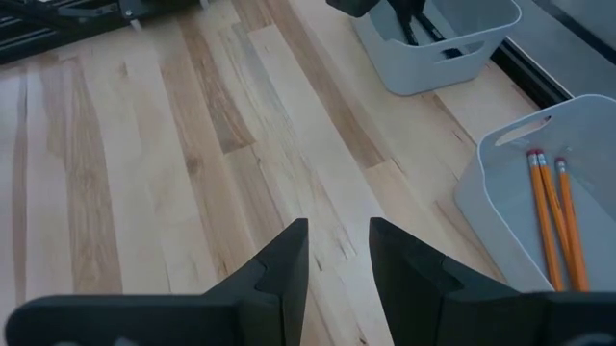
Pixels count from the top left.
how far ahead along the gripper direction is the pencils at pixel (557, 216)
166mm
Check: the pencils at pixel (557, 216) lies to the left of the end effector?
no
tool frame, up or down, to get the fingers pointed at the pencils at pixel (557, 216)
down
